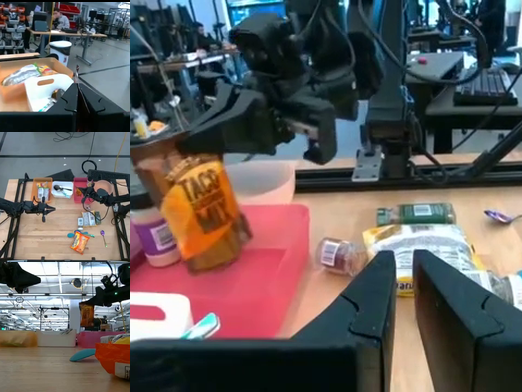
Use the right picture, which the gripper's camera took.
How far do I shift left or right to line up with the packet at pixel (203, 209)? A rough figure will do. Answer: left by 16 centimeters
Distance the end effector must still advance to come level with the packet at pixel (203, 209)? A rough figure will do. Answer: ~19 centimeters
